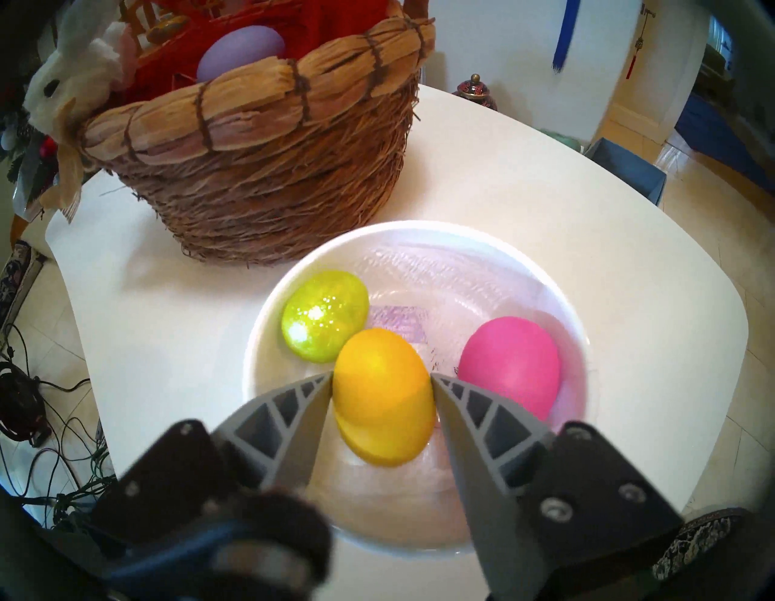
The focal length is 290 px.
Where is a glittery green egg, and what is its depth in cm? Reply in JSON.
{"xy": [325, 321], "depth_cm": 12.2}
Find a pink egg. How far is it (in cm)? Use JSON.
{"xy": [509, 367], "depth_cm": 10.9}
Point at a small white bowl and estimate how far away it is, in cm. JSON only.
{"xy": [268, 336], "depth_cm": 12.2}
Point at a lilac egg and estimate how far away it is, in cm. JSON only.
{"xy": [241, 50], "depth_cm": 12.8}
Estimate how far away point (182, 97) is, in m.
0.097
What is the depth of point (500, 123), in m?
0.300
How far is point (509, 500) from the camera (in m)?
0.054
